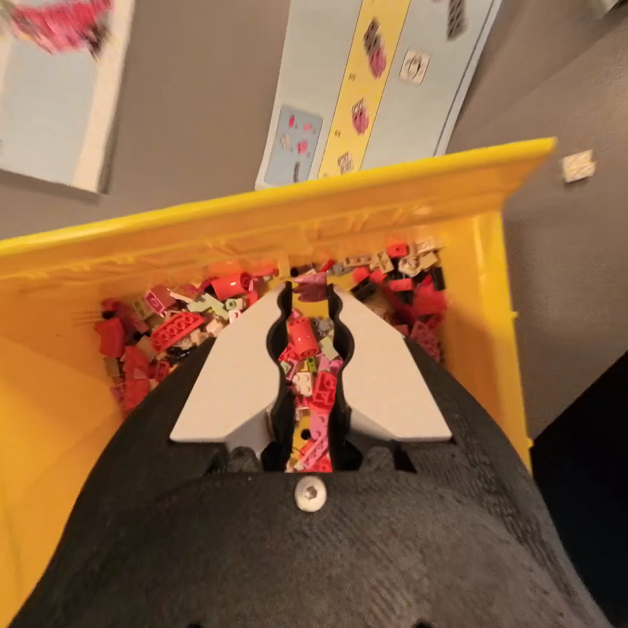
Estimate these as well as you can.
Of the point at <513, 355> and the point at <244, 290>, the more distant from the viewpoint is the point at <244, 290>.
Between the point at <222, 519> and the point at <356, 41>, the one that comes first in depth is the point at <222, 519>.
Relative to the camera, the point at <199, 119> sits at a depth of 197 mm.
